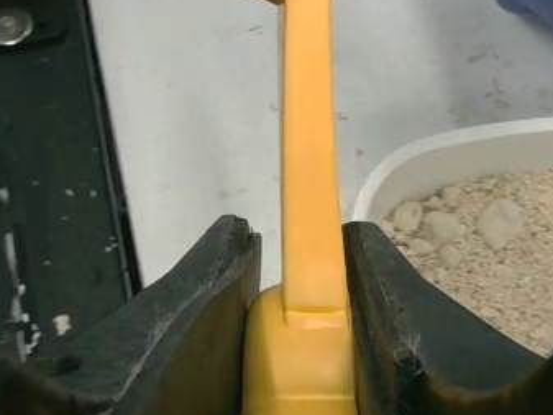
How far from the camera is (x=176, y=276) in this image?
0.110m

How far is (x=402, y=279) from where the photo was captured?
10.7 cm

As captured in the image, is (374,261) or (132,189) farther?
(132,189)

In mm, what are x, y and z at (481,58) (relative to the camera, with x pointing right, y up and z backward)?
(145, 105, -490)

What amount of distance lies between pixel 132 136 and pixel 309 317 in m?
0.383

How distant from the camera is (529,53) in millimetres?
493

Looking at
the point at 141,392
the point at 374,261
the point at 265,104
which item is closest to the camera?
the point at 141,392

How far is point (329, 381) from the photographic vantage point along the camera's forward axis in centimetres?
9.6

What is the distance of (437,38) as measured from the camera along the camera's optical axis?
495 millimetres

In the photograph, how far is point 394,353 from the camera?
0.264ft

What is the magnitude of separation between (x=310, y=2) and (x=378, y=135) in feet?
1.140

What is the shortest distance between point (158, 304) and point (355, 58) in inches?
16.28

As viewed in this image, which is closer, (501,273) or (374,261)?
(374,261)

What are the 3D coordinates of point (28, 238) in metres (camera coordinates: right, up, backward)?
(-0.149, -0.018, -0.441)

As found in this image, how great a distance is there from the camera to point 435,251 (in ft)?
1.369

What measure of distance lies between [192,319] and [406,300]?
29mm

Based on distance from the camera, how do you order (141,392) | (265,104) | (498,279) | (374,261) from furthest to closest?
(265,104), (498,279), (374,261), (141,392)

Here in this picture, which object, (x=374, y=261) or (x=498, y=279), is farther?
(x=498, y=279)

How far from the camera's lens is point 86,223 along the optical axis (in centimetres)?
44.6

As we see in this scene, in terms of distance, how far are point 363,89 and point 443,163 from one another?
10.6cm

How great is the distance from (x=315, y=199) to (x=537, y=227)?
0.338 m

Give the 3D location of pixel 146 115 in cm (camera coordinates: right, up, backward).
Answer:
(-8.5, 6.1, -47.2)

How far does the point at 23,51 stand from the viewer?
48.1 centimetres
